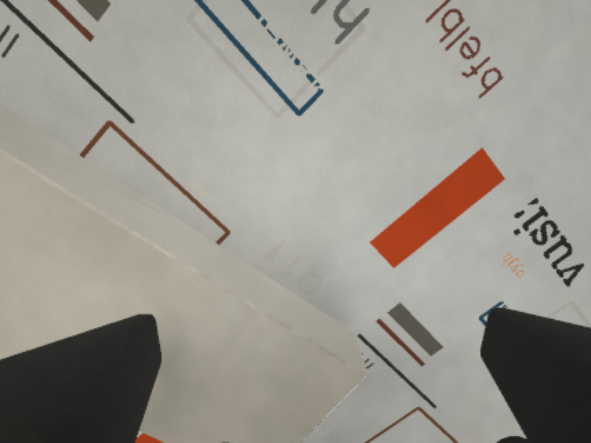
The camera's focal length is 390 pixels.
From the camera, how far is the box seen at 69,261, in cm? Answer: About 10.8 centimeters.
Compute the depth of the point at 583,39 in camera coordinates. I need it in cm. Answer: 12.2 centimeters or so.
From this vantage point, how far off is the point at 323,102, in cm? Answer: Approximately 12.4 centimeters.
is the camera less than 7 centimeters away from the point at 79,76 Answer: no
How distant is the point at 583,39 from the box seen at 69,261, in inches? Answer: They're about 6.4 inches apart.
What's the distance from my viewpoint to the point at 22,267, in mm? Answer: Roughly 108 millimeters from the viewpoint.
